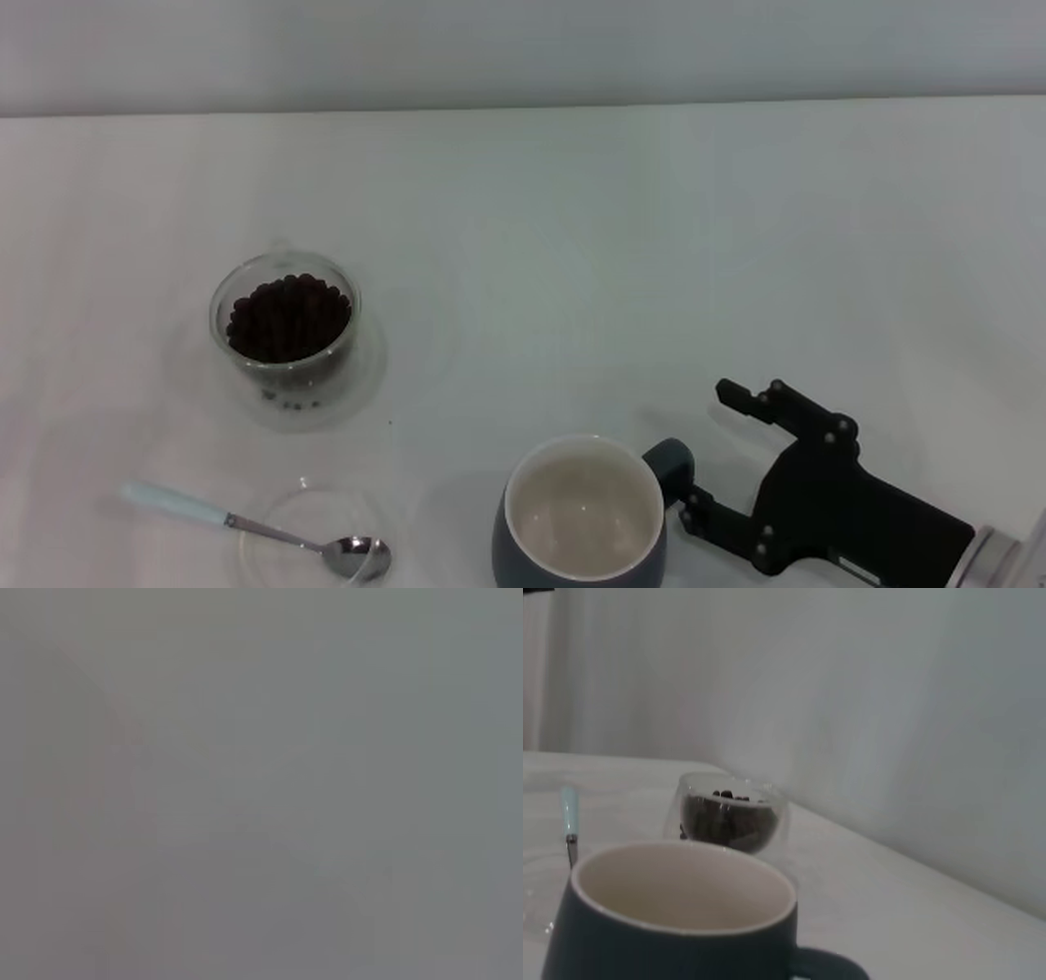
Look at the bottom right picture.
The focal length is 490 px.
Q: What's the z-distance of the spot at (x=938, y=839) from the camera?
Options: 21.0 inches | 12.2 inches | 7.1 inches
A: 21.0 inches
Q: If I'm looking through this camera, how far away is the spot at (x=908, y=687)?
Options: 21.7 inches | 30.6 inches | 43.2 inches | 15.4 inches
A: 21.7 inches
Q: Tell me which of the spot at (x=662, y=967) and the spot at (x=1003, y=686) sits nearer to the lens.
Options: the spot at (x=1003, y=686) | the spot at (x=662, y=967)
A: the spot at (x=662, y=967)
Q: Checking: how far is the spot at (x=683, y=731) from my camera right now?
Options: 35.5 inches | 17.7 inches
A: 35.5 inches
Q: Report the depth value at the spot at (x=971, y=701).
Options: 4.2 inches | 19.6 inches | 1.9 inches | 9.1 inches
A: 19.6 inches
Q: How far are the spot at (x=683, y=731) and the spot at (x=662, y=967) from each other?
Options: 85.9 inches | 142.2 inches | 31.4 inches | 51.9 inches
A: 31.4 inches
Q: Camera-to-spot at (x=899, y=677) range?
Options: 15.1 inches | 22.0 inches | 32.2 inches
A: 22.0 inches
